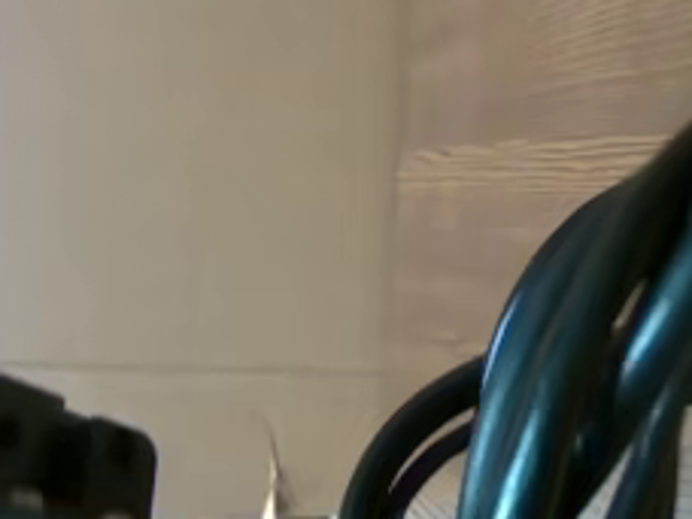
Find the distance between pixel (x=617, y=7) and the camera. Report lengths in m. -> 0.641
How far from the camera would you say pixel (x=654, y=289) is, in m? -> 0.090
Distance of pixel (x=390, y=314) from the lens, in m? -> 1.010
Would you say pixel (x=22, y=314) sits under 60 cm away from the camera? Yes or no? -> no
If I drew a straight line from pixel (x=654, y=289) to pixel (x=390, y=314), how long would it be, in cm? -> 92.1
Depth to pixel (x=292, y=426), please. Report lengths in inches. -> 39.8
